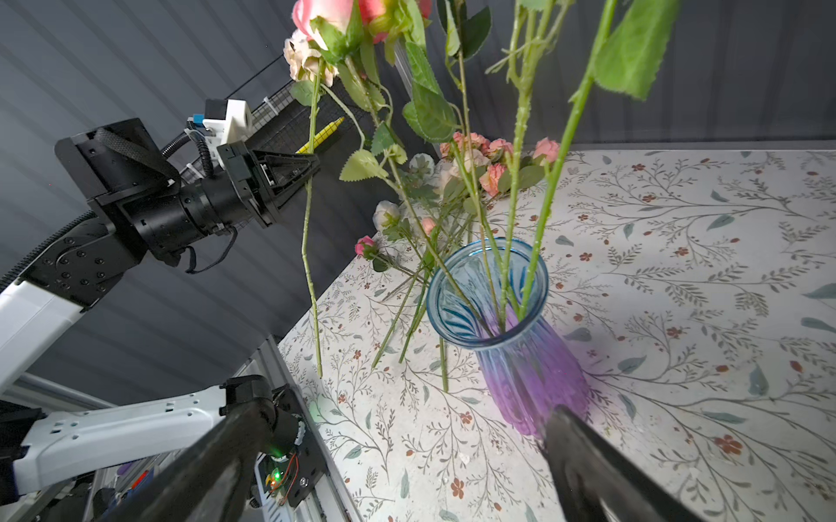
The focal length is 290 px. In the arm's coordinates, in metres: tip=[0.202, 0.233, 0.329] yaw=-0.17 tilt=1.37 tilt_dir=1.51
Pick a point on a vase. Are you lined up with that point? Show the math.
Vase: pixel (532, 372)
Going straight down, the gripper lands: below the image
Error right in the image ≈ 0.034 m
Error up in the image ≈ 0.096 m
Image right, in the arm's axes = (cos(yaw), sin(yaw)) = (cos(-0.17), sin(-0.17)) = (0.986, -0.169)
Image up, in the arm's axes = (-sin(yaw), cos(yaw)) = (0.169, 0.986)
Move = error right × image right + error up × image up = 0.034 × (0.986, -0.169) + 0.096 × (0.169, 0.986) = (0.050, 0.089) m
New position = tip + move = (0.202, 0.233) + (0.050, 0.089) = (0.252, 0.322) m
Distance to move = √(0.050² + 0.089²) = 0.102 m
Lined up (within 0.02 m)? 0.102 ≥ 0.02, so no
